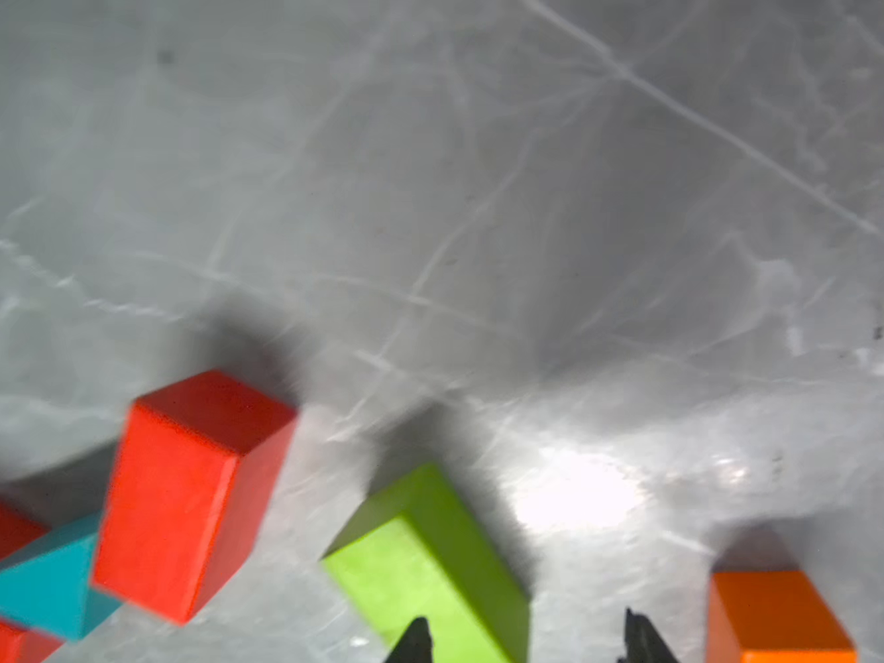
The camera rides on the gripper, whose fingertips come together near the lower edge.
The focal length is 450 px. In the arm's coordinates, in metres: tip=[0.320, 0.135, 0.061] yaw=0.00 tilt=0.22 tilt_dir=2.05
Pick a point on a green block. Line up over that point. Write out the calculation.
Green block: at (414, 561)
Spot straight below the gripper: (526, 511)
Gap right in the image ≈ -0.028 m
Gap up in the image ≈ 0.002 m
Image right, in the arm's axes = (cos(yaw), sin(yaw)) = (cos(0.00), sin(0.00)) = (1.000, 0.000)
Image up, in the arm's axes = (-sin(yaw), cos(yaw)) = (0.000, 1.000)
Move = gap right · image right + gap up · image up = -0.028 · (1.000, 0.000) + 0.002 · (0.000, 1.000) = (-0.028, 0.002) m
Target = tip + move = (0.320, 0.135) + (-0.028, 0.002) = (0.292, 0.137) m
Length of the move = √((-0.028)² + 0.002²) = 0.028 m
Lined up before the move (within 0.02 m)? 0.028 ≥ 0.02, so no
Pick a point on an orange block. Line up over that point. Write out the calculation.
Orange block: at (781, 648)
Spot straight below the gripper: (526, 511)
Gap right in the image ≈ 0.070 m
Gap up in the image ≈ -0.019 m
Image right, in the arm's axes = (cos(yaw), sin(yaw)) = (cos(0.00), sin(0.00)) = (1.000, 0.000)
Image up, in the arm's axes = (-sin(yaw), cos(yaw)) = (0.000, 1.000)
Move = gap right · image right + gap up · image up = 0.070 · (1.000, 0.000) + (-0.019) · (0.000, 1.000) = (0.070, -0.019) m
Target = tip + move = (0.320, 0.135) + (0.070, -0.019) = (0.390, 0.116) m
Length of the move = √(0.070² + (-0.019)²) = 0.073 m
Lined up before the move (within 0.02 m)? 0.073 ≥ 0.02, so no
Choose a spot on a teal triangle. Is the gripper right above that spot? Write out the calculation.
Teal triangle: at (34, 589)
Spot straight below the gripper: (526, 511)
Gap right in the image ≈ -0.143 m
Gap up in the image ≈ -0.014 m
Image right, in the arm's axes = (cos(yaw), sin(yaw)) = (cos(0.00), sin(0.00)) = (1.000, 0.000)
Image up, in the arm's axes = (-sin(yaw), cos(yaw)) = (0.000, 1.000)
Move = gap right · image right + gap up · image up = -0.143 · (1.000, 0.000) + (-0.014) · (0.000, 1.000) = (-0.143, -0.014) m
Target = tip + move = (0.320, 0.135) + (-0.143, -0.014) = (0.177, 0.121) m
Length of the move = √((-0.143)² + (-0.014)²) = 0.144 m
Lined up (within 0.02 m)? 0.144 ≥ 0.02, so no
